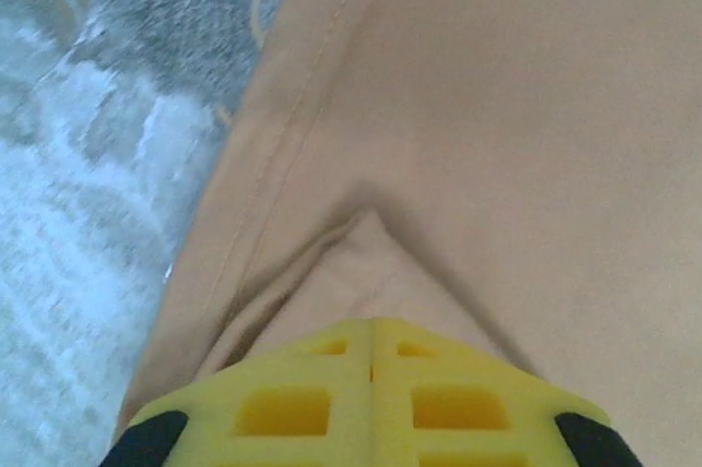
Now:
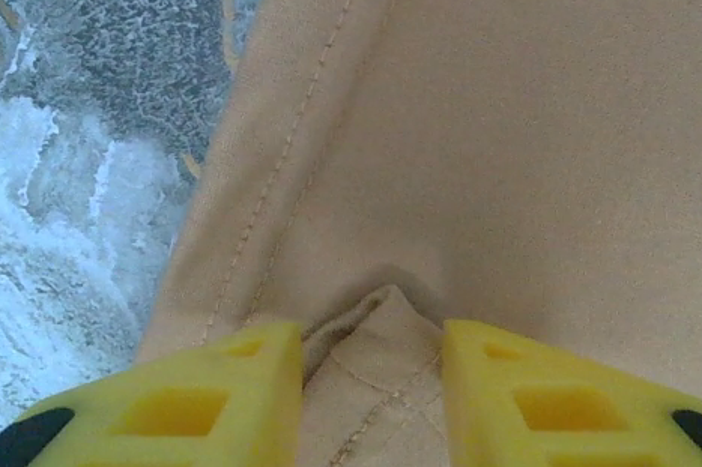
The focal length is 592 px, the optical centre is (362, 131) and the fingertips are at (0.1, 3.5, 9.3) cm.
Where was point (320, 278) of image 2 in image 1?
[315, 199]
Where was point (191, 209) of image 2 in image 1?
[221, 155]
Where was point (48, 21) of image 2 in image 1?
[114, 2]
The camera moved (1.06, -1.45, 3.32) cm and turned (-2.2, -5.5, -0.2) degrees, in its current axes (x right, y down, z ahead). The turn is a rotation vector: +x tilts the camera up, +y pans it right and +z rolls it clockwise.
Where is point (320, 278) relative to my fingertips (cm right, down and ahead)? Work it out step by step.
In image 1: (315, 199)
Lens distortion: small
Without the rotation = (315, 199) rotated by (2.2, 5.5, 0.2) degrees = (372, 176)
Disparity in y = 176 - 278 = -102 px
Pixels from centre = 176 - 131 = 45 px
Depth = (focal length * move down - pixels from centre * move ahead) / disparity = (592 * (-1.45) - 45 * 3.32) / (-102) = (-858.4 - 149.4) / (-102) = -1007.8 / (-102) = 9.9 cm
Right of the camera = (x - centre x) * depth / focal length = (320 - 362) * 9.9 / 592 = -0.7 cm
Down from the camera = (y - centre y) * depth / focal length = (278 - 131) * 9.9 / 592 = 2.5 cm
Offset = (right, down, depth) - fingertips = (-0.7, 2.5, 9.9) - (0.1, 3.5, 9.3) = (-0.8, -1.0, 0.6) cm
Between the fingers? maybe
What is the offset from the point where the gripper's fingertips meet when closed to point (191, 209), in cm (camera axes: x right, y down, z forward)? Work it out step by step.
In image 1: (221, 155)
Lens distortion: small
Without the rotation = (221, 155) rotated by (2.2, 5.5, 0.2) degrees = (280, 132)
Disparity in x = 280 - 191 = 89 px
Pixels from centre = 280 - 362 = -82 px
Depth = (focal length * move right - pixels from centre * move ahead) / disparity = (592 * 1.06 - (-82) * 3.32) / 89 = (627.52 - (-272.24)) / 89 = 899.76 / 89 = 10.1 cm
Right of the camera = (x - centre x) * depth / focal length = (191 - 362) * 10.1 / 592 = -2.9 cm
Down from the camera = (y - centre y) * depth / focal length = (209 - 131) * 10.1 / 592 = 1.3 cm
Offset = (right, down, depth) - fingertips = (-2.9, 1.3, 10.1) - (0.1, 3.5, 9.3) = (-3.0, -2.2, 0.8) cm
Between the fingers? no
